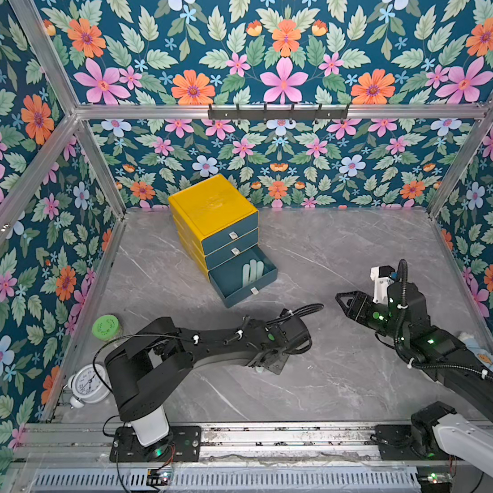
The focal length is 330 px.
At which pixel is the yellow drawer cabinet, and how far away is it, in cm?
(205, 207), 93.8 cm
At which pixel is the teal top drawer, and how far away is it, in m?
(229, 234), 0.905 m
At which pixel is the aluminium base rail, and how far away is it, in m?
(339, 441), 0.763 m
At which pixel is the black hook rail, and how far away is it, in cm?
(238, 114), 93.0 cm
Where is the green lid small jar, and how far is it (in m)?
(107, 327), 0.885 m
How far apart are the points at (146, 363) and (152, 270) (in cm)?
60.8
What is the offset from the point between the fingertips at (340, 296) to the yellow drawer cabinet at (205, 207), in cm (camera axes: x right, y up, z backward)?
-35.9, 23.3, -11.4
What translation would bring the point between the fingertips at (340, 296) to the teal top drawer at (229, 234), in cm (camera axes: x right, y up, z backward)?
-28.8, 15.7, -8.1
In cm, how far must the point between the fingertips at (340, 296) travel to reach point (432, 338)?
25.2
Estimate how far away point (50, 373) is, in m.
0.882
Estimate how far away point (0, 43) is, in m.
0.706
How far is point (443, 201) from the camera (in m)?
1.197
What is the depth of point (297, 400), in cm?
81.4
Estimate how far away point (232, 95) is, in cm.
92.6
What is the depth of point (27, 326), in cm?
79.9
